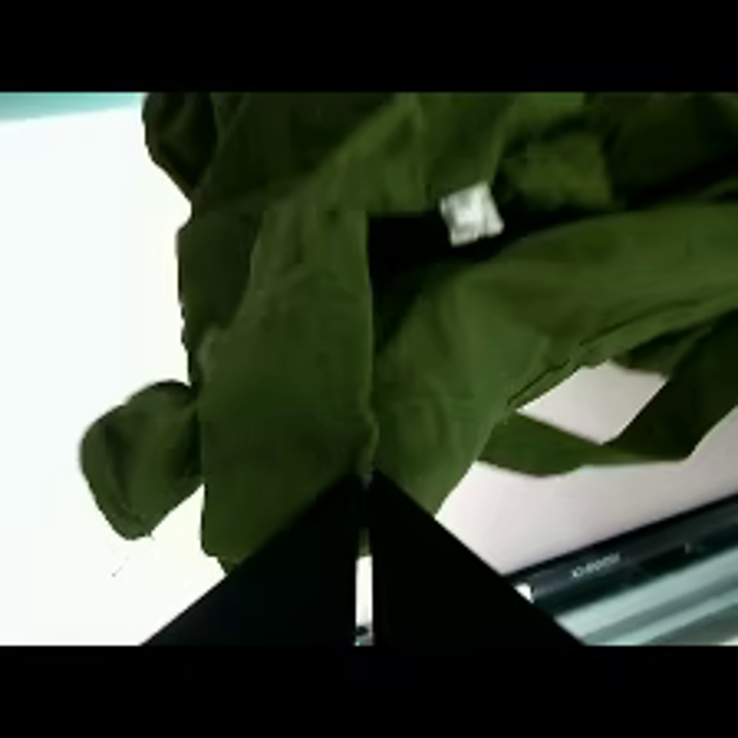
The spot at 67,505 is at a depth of 298mm.
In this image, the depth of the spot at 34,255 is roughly 288mm.
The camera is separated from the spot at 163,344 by 303mm.
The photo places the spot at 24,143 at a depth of 283mm.
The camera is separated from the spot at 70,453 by 297mm.
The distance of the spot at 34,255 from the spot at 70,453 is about 74mm.
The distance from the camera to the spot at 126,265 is 297mm.
